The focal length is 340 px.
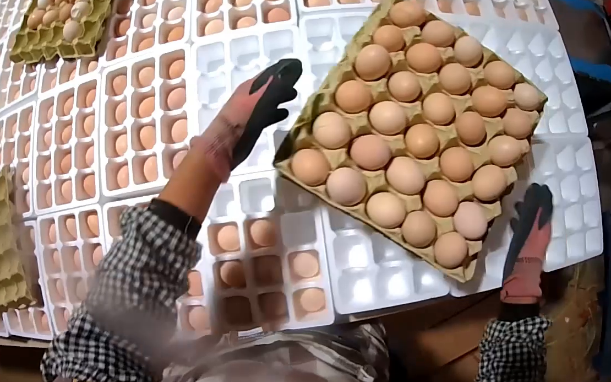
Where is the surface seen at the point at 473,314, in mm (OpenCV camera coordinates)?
(545, 396, 950)

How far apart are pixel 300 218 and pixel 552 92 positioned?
53.2 cm

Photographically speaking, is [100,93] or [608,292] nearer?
[100,93]

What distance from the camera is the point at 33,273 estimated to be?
470 millimetres

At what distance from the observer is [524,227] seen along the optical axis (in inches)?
13.14

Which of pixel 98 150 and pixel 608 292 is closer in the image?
pixel 98 150

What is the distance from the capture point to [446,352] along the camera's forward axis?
0.949m

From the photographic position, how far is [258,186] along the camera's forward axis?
0.551 meters

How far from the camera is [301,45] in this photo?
518 millimetres

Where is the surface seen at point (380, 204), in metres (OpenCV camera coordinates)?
(0.084, 0.015, 0.375)

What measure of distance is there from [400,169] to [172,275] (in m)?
0.271

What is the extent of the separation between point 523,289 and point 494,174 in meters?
0.143

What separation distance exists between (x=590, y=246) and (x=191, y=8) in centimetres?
86.1

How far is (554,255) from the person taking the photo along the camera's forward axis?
1.567ft

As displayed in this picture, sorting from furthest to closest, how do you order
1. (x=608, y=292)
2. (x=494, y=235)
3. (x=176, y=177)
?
(x=608, y=292)
(x=494, y=235)
(x=176, y=177)

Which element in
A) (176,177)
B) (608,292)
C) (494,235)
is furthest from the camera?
(608,292)

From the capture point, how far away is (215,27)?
53.0 centimetres

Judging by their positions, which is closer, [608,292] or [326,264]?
[326,264]

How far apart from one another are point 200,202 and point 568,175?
24.28 inches

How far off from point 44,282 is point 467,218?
71.9cm

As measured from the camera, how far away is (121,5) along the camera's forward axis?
1.743 feet

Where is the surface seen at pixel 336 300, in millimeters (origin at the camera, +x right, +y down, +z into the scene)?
(46, 165, 491)

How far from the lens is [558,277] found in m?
1.185
